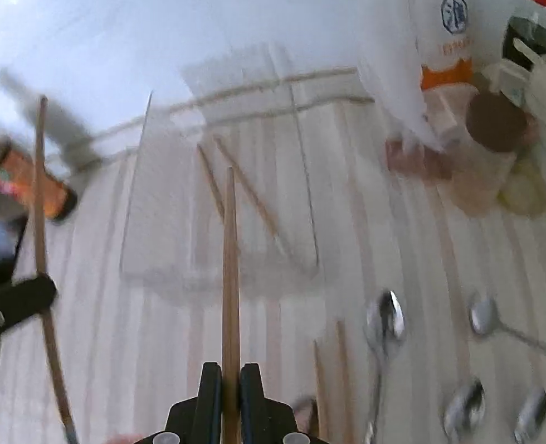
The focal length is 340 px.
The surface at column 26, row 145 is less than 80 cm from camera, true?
yes
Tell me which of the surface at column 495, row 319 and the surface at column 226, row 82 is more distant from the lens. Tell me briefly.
The surface at column 226, row 82 is deeper.
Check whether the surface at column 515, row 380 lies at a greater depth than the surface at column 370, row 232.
no
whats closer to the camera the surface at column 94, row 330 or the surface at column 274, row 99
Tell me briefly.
Closer: the surface at column 94, row 330
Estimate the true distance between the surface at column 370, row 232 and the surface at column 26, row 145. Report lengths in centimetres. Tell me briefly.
approx 54.3 cm
